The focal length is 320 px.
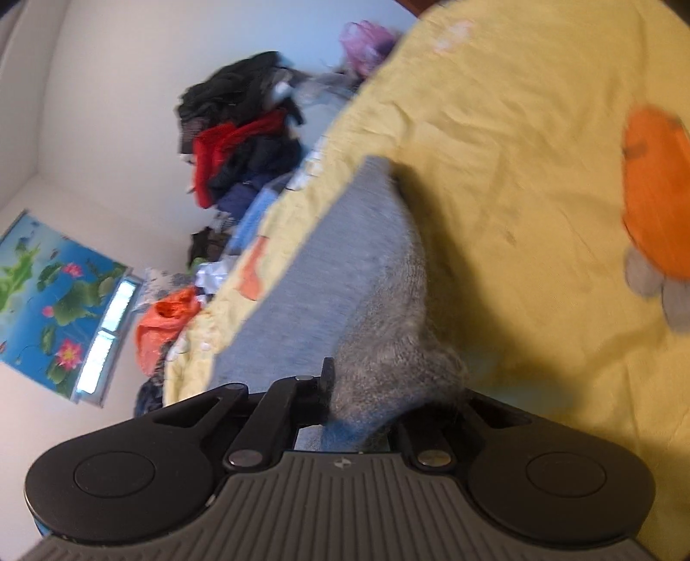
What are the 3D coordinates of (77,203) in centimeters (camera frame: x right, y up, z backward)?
(-244.1, 78.1, -212.5)

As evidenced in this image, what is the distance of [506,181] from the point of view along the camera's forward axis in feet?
0.465

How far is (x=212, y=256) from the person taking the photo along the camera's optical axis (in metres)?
2.316

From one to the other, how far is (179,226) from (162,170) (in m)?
0.577

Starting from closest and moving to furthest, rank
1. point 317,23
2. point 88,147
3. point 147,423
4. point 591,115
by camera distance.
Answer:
point 147,423 → point 591,115 → point 317,23 → point 88,147

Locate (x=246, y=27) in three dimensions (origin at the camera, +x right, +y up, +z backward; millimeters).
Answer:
(-596, 1631, -1437)

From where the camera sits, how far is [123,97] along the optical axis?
5.399 ft

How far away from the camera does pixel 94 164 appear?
1.997m

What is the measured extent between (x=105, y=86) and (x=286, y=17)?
1.444 m

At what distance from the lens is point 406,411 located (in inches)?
3.00

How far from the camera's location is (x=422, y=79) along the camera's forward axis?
0.880ft

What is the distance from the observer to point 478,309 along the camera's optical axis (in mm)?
130

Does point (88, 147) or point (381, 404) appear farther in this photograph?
point (88, 147)

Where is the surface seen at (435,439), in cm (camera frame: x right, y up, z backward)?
(2.1, -3.4, -6.4)

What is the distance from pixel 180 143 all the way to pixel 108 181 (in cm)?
121.8

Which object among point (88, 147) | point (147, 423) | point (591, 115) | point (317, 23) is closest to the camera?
point (147, 423)

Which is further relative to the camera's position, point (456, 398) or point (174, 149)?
point (174, 149)

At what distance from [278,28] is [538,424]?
2.200m

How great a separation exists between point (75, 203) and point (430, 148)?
3227 millimetres

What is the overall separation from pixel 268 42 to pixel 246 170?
973 millimetres

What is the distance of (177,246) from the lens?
8.758 feet

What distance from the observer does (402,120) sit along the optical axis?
10.64 inches

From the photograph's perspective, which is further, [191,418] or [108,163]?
[108,163]
